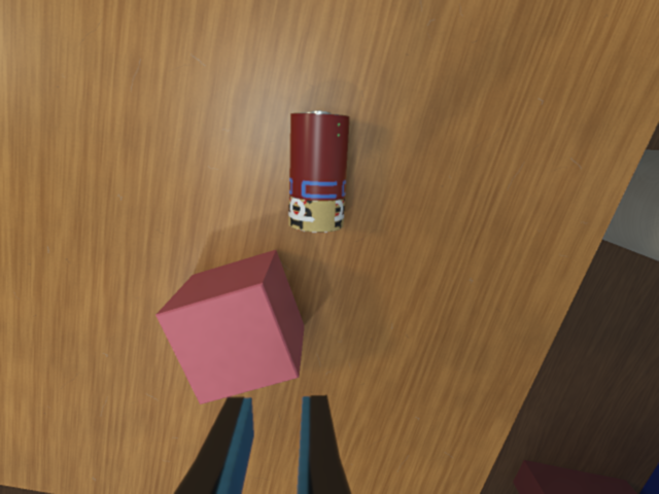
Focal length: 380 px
[request] Is point [242, 244] set back farther from the camera than the cube at [235, 327]? Return a boolean.
[reply] True
[request] Not the pixel distance, the real one: how far is point [243, 120] from the cube at [235, 327]?
[reply] 0.10 m.
[request] Give me the depth of the battery at [317, 170].
[reply] 0.16 m.
[request] Distance from the battery at [317, 170] to point [445, 305]?
[reply] 0.11 m.
[request] Looking at this photo, what's the depth of point [627, 470]?
[reply] 1.21 m.
